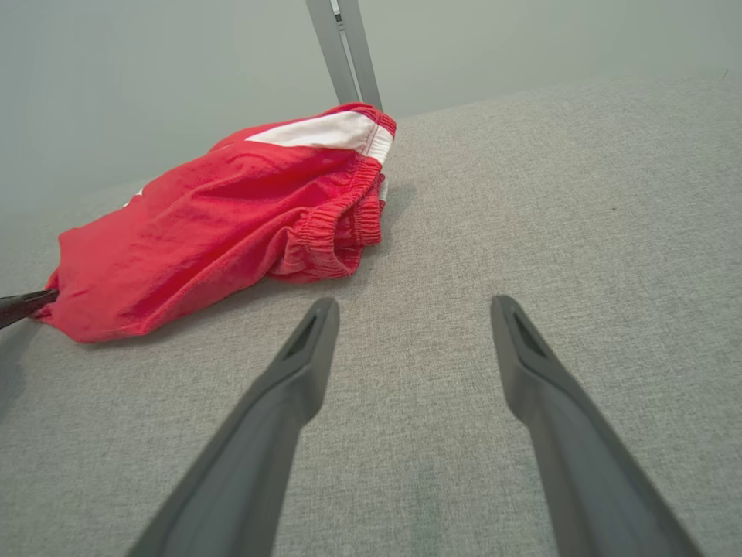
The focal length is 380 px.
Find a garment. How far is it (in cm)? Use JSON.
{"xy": [216, 224], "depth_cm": 23.8}
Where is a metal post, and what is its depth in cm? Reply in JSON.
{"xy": [336, 49], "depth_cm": 63.6}
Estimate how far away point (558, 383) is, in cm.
7.8
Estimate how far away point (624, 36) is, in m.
0.641
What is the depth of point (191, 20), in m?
0.591
